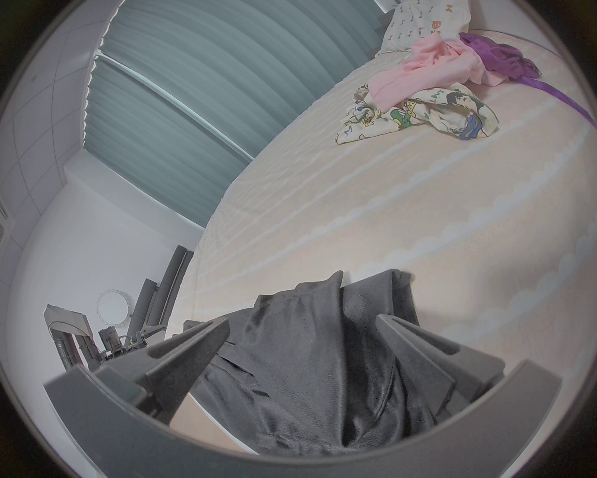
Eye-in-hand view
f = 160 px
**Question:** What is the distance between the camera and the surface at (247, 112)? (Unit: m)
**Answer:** ~1.178 m.

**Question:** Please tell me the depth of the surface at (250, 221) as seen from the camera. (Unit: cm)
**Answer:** ~46.1 cm.

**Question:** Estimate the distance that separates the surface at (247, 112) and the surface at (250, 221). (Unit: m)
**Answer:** ~1.329 m.

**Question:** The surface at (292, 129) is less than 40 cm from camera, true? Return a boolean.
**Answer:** False

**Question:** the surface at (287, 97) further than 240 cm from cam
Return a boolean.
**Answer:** False

